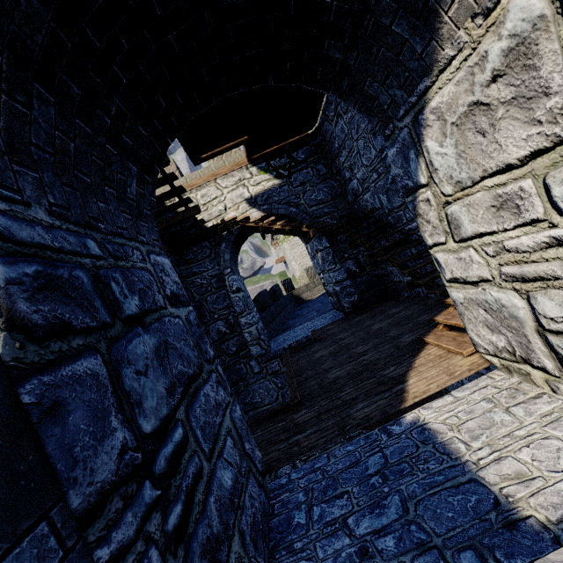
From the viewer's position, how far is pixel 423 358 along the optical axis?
417cm

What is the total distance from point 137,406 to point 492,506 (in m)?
2.33

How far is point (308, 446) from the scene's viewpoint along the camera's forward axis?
11.1 feet

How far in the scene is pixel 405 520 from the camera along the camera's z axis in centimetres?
203

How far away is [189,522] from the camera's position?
1467 millimetres

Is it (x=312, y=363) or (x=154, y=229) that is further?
(x=312, y=363)

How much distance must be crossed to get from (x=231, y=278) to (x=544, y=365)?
24.7 ft

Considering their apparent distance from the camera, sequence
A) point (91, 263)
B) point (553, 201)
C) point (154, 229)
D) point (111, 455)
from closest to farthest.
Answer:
point (111, 455) < point (91, 263) < point (553, 201) < point (154, 229)

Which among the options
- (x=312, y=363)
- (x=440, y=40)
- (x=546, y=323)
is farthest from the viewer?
(x=312, y=363)

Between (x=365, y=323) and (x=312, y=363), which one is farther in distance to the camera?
(x=365, y=323)

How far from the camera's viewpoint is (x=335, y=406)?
13.0ft

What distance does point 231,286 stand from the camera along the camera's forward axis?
880cm

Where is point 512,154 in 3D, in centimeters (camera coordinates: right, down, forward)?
(158, -87, 192)

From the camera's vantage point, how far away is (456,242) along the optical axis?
2824 millimetres

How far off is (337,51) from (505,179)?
1912mm

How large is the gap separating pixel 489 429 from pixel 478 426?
0.09 meters

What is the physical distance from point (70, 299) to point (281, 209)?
815cm

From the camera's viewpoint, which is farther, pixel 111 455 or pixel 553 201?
pixel 553 201

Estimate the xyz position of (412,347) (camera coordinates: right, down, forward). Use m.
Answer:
(2.19, 1.10, 4.72)

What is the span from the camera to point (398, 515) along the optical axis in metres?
2.09

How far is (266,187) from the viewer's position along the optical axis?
9.16m

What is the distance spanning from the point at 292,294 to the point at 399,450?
1626 centimetres

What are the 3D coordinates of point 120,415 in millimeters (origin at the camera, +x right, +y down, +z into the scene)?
(-764, 635, 1332)
